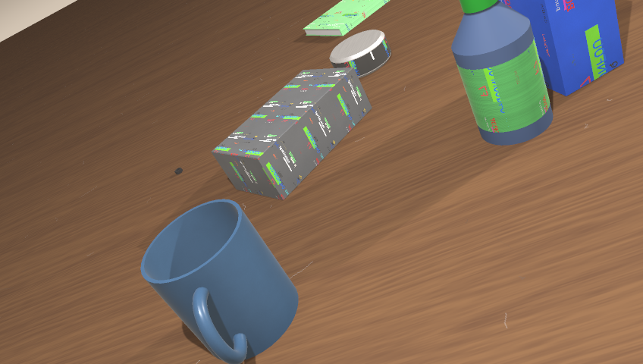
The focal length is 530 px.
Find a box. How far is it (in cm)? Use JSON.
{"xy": [293, 132], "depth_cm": 58.0}
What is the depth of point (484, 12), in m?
0.434
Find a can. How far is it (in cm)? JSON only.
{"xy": [362, 52], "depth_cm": 72.6}
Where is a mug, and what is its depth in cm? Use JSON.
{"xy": [224, 281], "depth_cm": 38.3}
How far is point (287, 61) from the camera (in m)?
0.940
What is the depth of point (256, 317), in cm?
40.6
